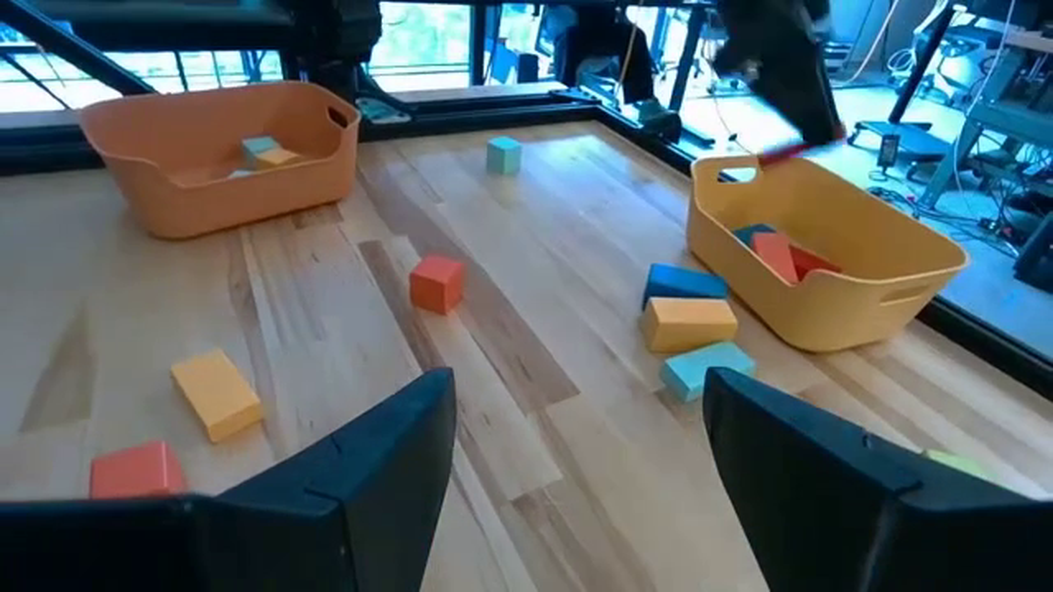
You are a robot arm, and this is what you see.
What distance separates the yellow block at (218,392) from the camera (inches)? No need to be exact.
Approximately 12 in
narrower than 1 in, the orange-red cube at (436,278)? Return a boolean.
False
